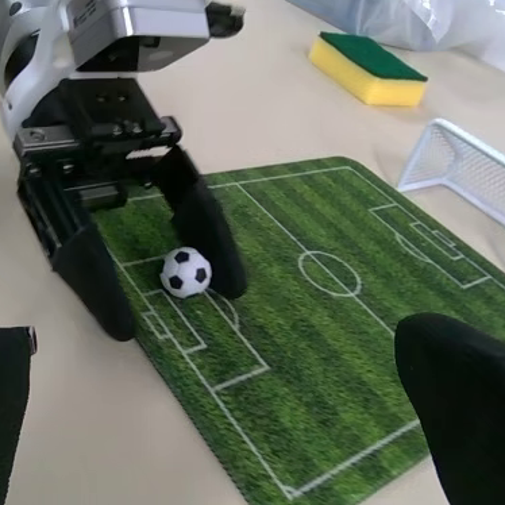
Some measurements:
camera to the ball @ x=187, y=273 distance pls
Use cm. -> 23.4 cm
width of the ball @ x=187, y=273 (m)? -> 0.022 m
